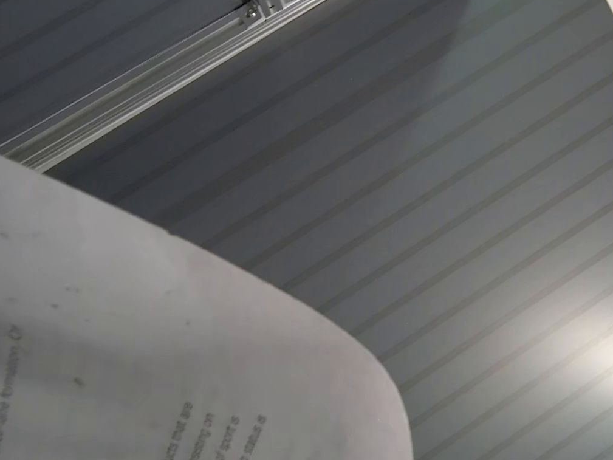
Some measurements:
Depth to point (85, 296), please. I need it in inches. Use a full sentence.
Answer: The z-distance from the camera to point (85, 296) is 4.0 in.
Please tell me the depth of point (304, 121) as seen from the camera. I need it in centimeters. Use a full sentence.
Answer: Point (304, 121) appears at a camera distance of 67.0 cm.
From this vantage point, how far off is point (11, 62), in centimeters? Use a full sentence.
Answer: Point (11, 62) sits 58.7 cm from the camera.
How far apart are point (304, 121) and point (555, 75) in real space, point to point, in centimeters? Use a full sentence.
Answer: A straight line from point (304, 121) to point (555, 75) would be 40.7 cm long.
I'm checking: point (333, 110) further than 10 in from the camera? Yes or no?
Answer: Yes
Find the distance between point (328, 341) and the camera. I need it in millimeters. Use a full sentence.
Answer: The distance from the camera to point (328, 341) is 91 mm.
